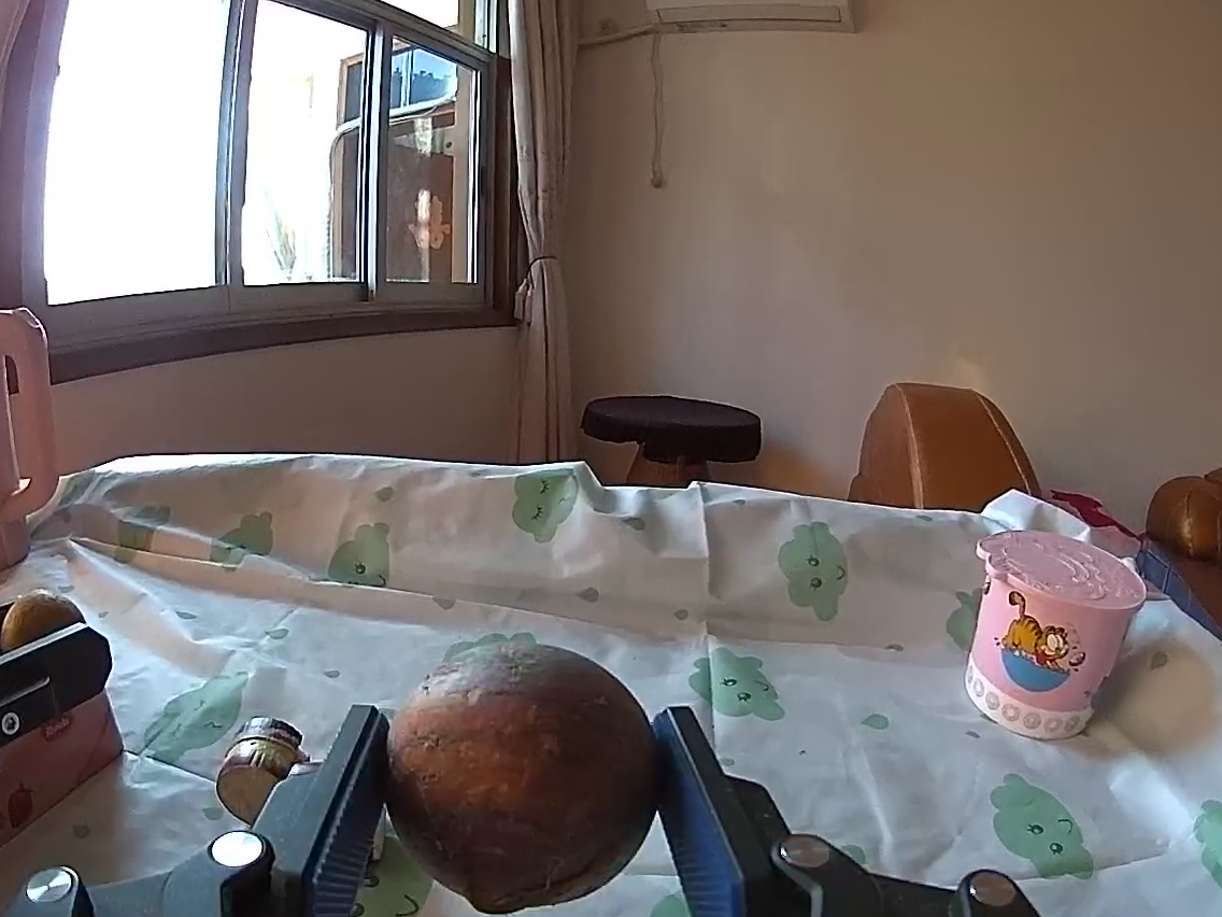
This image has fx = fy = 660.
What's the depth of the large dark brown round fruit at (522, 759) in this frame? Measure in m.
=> 0.094 meters
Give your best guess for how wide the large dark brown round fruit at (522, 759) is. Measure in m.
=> 0.043 meters
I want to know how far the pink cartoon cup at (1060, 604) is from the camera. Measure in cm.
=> 23.0 centimeters
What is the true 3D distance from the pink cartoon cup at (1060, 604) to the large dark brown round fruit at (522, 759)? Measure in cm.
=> 28.8 centimeters
